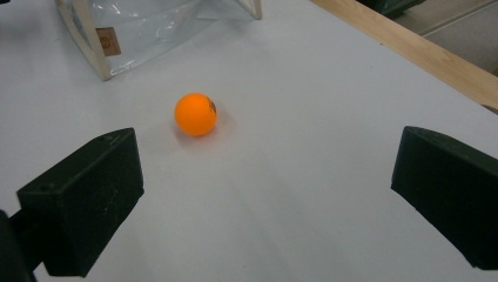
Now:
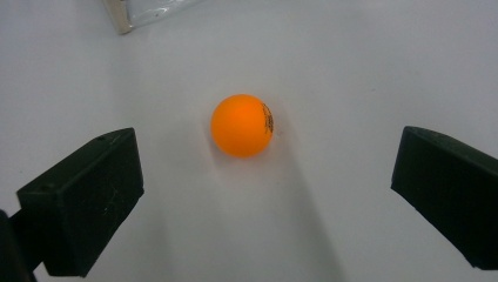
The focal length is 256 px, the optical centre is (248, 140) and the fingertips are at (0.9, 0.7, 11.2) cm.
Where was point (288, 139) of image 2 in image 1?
[231, 125]
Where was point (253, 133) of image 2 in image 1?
[202, 114]
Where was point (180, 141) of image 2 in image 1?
[154, 137]
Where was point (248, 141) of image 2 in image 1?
[200, 118]
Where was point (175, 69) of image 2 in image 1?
[146, 96]
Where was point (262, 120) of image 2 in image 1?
[207, 103]
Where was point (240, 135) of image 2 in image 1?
[194, 115]
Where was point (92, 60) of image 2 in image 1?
[83, 98]
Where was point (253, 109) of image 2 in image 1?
[200, 99]
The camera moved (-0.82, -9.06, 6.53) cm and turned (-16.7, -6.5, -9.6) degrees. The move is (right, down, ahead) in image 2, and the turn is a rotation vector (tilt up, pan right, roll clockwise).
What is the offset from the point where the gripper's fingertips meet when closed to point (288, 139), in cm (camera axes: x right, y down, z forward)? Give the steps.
Match in image 1: (231, 125)
Lens distortion: small
Corrected for the turn = (231, 125) rotated by (16.7, 6.5, 9.6) degrees = (269, 47)
Disparity in y = 47 - 139 = -92 px
Pixels from centre = 47 - 140 = -93 px
Depth = (focal length × move down - pixels from centre × move ahead) / disparity = (256 × (-9.06) - (-93) × 6.53) / (-92) = (-2319.36 - (-607.29)) / (-92) = -1712.07 / (-92) = 18.6 cm
Right of the camera = (x - centre x) × depth / focal length = (288 - 248) × 18.6 / 256 = 2.9 cm
Down from the camera = (y - centre y) × depth / focal length = (139 - 140) × 18.6 / 256 = -0.1 cm
Offset = (right, down, depth) - fingertips = (2.9, -0.1, 18.6) - (0.9, 0.7, 11.2) = (2.0, -0.8, 7.4) cm
Between the fingers? no
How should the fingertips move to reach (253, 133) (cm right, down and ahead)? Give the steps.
Match in image 1: (202, 114)
Lens distortion: small
Corrected for the turn = (202, 114) rotated by (16.7, 6.5, 9.6) degrees = (241, 30)
Disparity in y = 30 - 133 = -103 px
Pixels from centre = 30 - 140 = -110 px
Depth = (focal length × move down - pixels from centre × move ahead) / disparity = (256 × (-9.06) - (-110) × 6.53) / (-103) = (-2319.36 - (-718.3)) / (-103) = -1601.06 / (-103) = 15.5 cm
Right of the camera = (x - centre x) × depth / focal length = (253 - 248) × 15.5 / 256 = 0.3 cm
Down from the camera = (y - centre y) × depth / focal length = (133 - 140) × 15.5 / 256 = -0.4 cm
Offset = (right, down, depth) - fingertips = (0.3, -0.4, 15.5) - (0.9, 0.7, 11.2) = (-0.6, -1.1, 4.3) cm
Between the fingers? no
